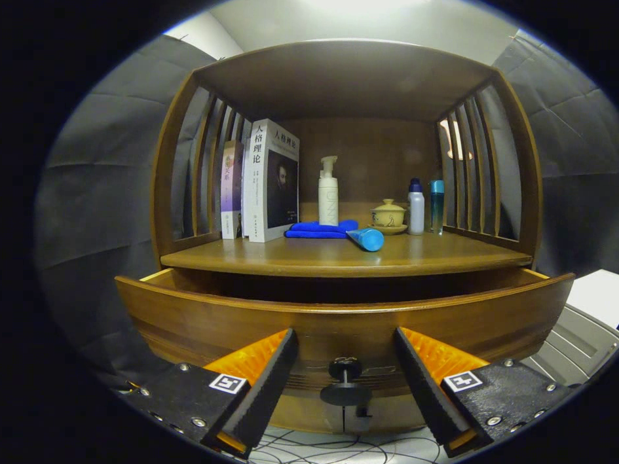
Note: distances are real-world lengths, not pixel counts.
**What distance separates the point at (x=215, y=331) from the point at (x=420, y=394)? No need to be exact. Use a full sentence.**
The 3D distance between the point at (x=215, y=331) and the point at (x=420, y=394) comes to 16 centimetres.

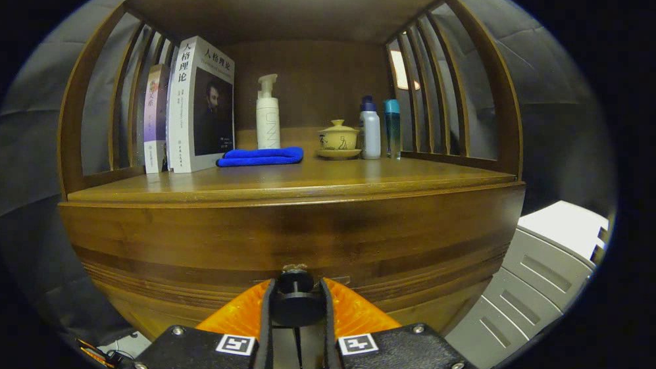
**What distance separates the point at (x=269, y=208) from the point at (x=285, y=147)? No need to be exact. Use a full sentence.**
The 3D distance between the point at (x=269, y=208) and the point at (x=285, y=147) comes to 34 centimetres.

